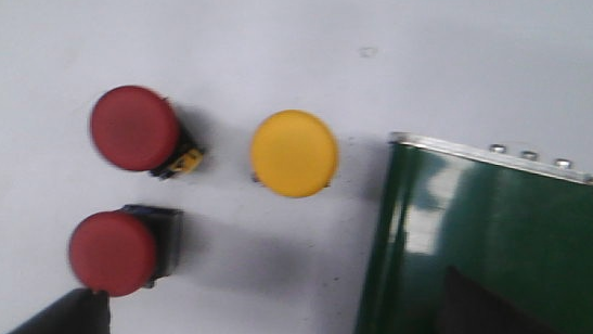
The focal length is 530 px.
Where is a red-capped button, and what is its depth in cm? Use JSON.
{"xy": [112, 244], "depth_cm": 23.3}
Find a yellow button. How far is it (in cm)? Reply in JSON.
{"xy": [295, 152], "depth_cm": 22.9}
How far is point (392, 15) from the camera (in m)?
0.300
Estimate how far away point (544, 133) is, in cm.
29.7
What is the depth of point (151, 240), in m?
0.237
